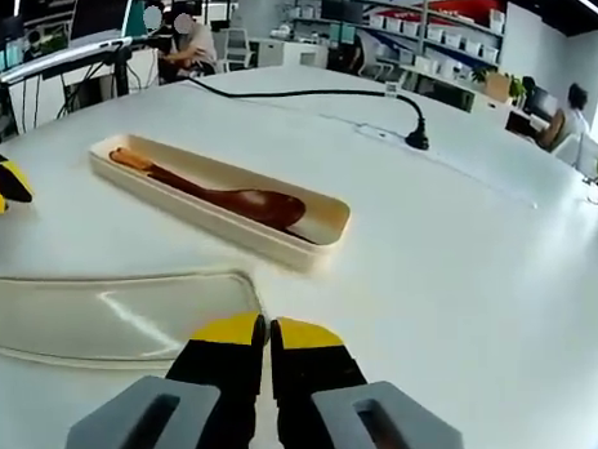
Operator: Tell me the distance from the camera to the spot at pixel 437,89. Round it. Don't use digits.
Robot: two hundred fifty-eight centimetres
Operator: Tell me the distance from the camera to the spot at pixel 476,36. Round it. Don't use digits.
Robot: two hundred seventy-nine centimetres
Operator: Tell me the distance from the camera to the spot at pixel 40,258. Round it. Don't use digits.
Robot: twelve centimetres
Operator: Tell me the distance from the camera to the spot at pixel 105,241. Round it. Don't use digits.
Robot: fifteen centimetres
